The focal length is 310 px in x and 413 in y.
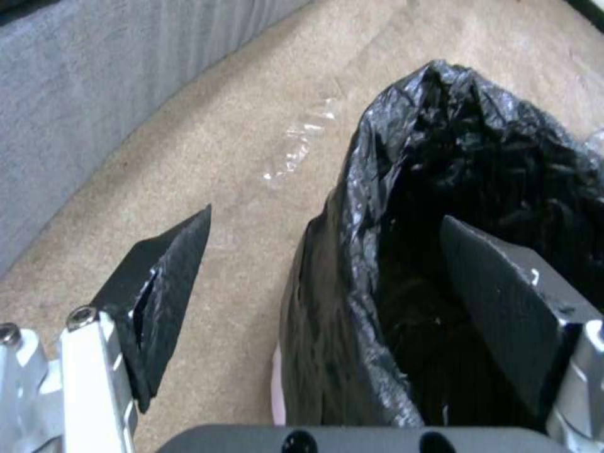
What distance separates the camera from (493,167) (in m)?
0.252

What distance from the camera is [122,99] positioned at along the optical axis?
14.96 inches

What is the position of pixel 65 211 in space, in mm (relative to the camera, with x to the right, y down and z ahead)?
(-293, -13, 376)

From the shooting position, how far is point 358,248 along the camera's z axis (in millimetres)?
130

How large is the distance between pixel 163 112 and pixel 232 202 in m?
0.156

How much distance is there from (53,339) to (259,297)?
22.9 centimetres

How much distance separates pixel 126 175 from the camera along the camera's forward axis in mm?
419

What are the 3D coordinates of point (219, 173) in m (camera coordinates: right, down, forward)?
(-0.125, -0.059, 0.470)

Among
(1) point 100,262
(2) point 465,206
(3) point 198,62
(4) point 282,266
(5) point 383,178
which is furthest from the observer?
(3) point 198,62

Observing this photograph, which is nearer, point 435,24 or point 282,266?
point 282,266

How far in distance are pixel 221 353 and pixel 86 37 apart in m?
0.286

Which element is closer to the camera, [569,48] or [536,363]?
[536,363]

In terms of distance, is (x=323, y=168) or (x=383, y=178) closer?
(x=383, y=178)

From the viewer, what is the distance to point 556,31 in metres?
1.142

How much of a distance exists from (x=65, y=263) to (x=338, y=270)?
1.213 feet

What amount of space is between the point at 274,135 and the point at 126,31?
25.2cm

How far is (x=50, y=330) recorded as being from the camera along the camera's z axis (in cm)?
32.8

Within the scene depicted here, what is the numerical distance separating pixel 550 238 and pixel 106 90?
1.499ft

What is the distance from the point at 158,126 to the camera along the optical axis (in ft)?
1.525

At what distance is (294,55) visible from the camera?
0.629m

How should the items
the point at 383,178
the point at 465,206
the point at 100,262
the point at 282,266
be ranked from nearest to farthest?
the point at 383,178 → the point at 465,206 → the point at 100,262 → the point at 282,266

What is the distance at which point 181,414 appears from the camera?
0.339 meters

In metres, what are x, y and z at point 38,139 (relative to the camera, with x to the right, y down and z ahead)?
(-0.253, -0.062, 0.293)
